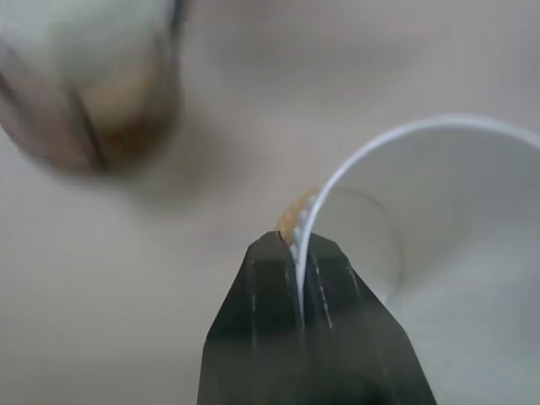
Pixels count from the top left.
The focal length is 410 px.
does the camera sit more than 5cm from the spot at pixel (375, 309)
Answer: yes
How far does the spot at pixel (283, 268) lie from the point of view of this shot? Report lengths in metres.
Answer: Somewhere near 0.072m.
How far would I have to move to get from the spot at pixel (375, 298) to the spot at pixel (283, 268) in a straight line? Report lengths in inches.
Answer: approx 0.6in
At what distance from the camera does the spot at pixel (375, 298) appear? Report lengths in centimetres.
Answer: I'd estimate 6.9cm.
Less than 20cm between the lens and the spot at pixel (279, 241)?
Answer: yes
